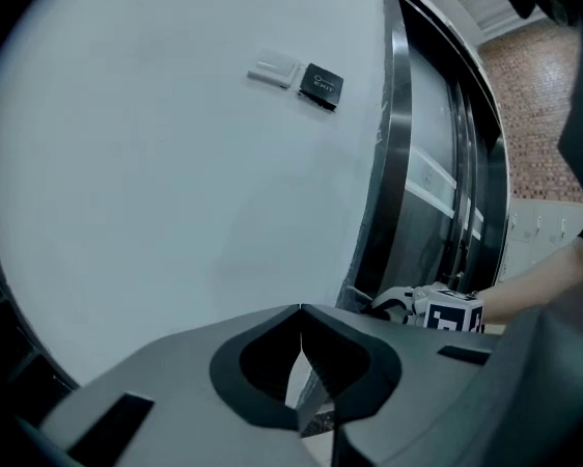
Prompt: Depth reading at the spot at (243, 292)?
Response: approx. 279 mm

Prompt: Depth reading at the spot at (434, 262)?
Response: approx. 714 mm

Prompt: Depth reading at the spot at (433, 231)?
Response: approx. 663 mm

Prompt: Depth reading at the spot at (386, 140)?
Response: approx. 258 mm

